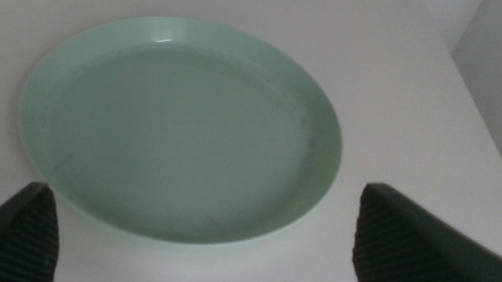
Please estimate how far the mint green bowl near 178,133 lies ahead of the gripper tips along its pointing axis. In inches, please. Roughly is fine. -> About 7 inches along the axis.
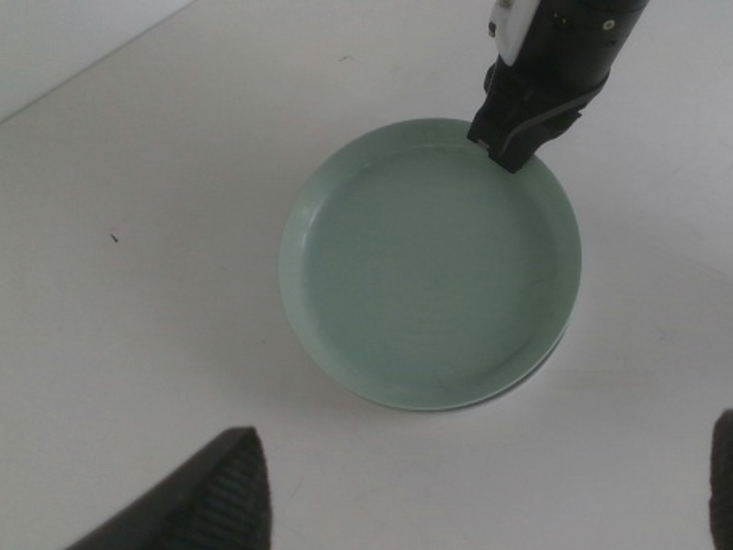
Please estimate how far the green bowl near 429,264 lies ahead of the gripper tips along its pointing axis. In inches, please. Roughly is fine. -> About 13 inches along the axis.
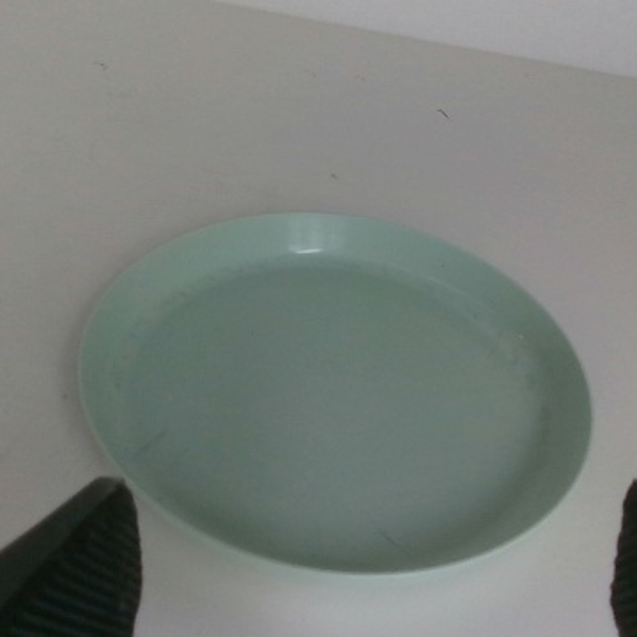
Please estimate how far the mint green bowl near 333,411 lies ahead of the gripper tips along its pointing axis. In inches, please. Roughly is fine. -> About 7 inches along the axis.
